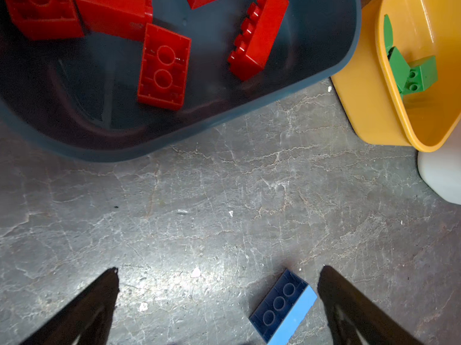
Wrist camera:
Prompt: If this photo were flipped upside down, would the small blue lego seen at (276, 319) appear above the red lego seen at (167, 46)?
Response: yes

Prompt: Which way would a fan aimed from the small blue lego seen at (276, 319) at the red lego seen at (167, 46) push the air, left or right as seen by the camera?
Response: left

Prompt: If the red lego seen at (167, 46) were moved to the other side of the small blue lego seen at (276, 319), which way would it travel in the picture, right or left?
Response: right

